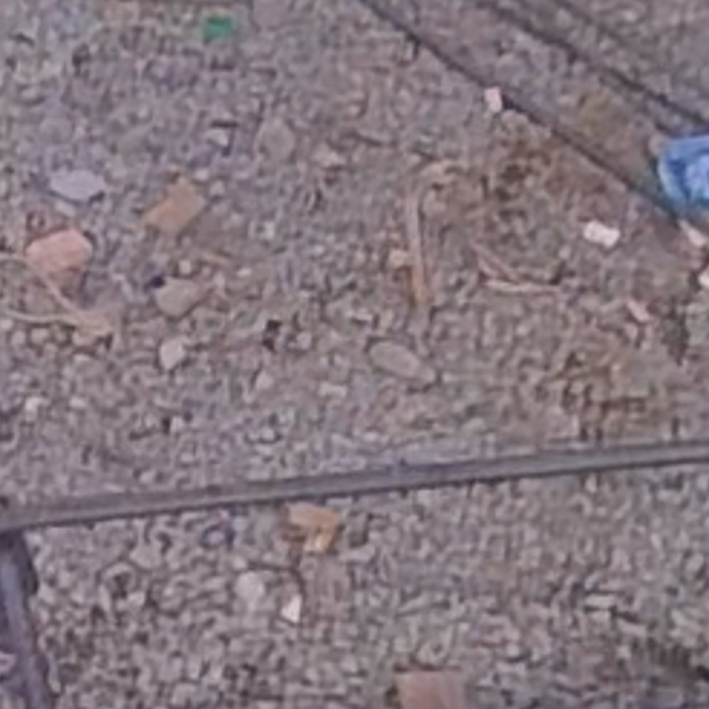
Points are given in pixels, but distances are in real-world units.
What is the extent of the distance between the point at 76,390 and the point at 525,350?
1.047ft

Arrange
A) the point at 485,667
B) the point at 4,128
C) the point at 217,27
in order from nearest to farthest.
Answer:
the point at 485,667, the point at 4,128, the point at 217,27

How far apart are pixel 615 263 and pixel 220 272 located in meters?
0.30

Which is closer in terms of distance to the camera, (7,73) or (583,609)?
(583,609)

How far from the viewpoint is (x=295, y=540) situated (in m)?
0.99

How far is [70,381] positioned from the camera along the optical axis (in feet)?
3.42

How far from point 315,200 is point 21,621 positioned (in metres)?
0.64

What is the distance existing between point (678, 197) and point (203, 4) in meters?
0.41

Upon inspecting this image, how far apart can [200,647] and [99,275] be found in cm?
29.7

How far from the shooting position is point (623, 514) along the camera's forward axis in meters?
1.07

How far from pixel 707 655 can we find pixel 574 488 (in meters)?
0.14

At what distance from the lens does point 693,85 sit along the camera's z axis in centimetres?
140.1

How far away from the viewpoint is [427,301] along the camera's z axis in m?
1.16

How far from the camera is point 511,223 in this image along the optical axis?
1.24 metres

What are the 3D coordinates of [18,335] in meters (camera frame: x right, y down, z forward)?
(-0.222, -0.012, 1.054)

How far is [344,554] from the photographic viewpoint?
99.4 cm

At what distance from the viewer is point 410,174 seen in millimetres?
1257

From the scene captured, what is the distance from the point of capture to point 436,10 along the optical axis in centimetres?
140.2

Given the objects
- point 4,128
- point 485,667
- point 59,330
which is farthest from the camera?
point 4,128

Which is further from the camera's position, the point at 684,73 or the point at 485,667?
the point at 684,73

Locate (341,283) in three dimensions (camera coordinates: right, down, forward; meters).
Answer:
(-0.010, -0.050, 1.153)

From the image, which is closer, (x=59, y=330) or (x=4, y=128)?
(x=59, y=330)

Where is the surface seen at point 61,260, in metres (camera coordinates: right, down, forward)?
(-0.203, -0.065, 1.105)
